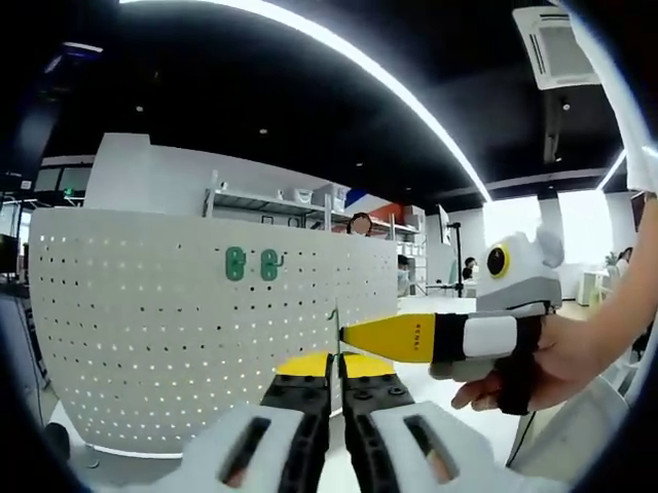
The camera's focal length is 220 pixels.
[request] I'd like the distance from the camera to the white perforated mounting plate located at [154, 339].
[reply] 18.3 centimetres
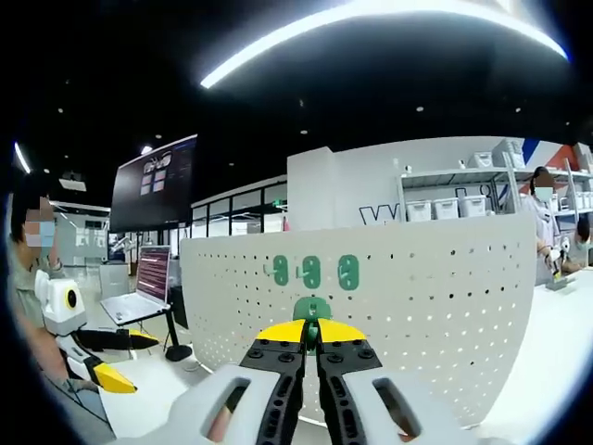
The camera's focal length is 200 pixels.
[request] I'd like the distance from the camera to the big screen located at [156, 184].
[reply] 58.4 centimetres
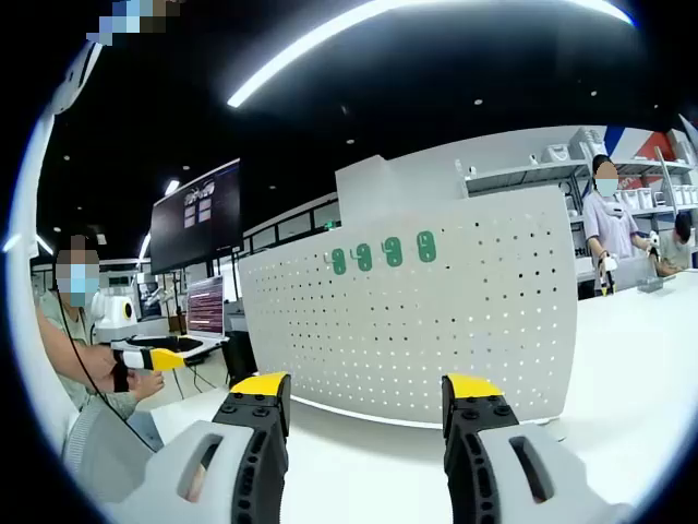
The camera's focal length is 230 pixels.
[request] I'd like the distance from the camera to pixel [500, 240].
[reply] 27.1 centimetres
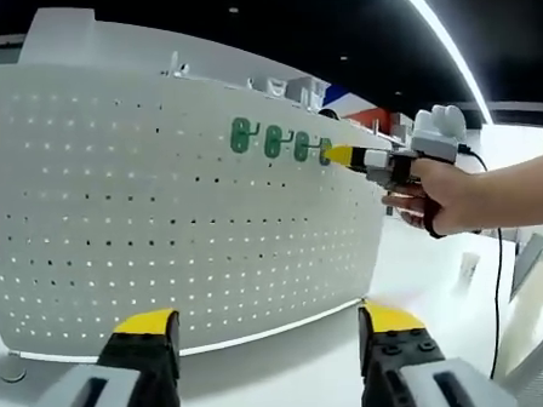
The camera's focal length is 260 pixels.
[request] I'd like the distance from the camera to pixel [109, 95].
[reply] 21.6 centimetres
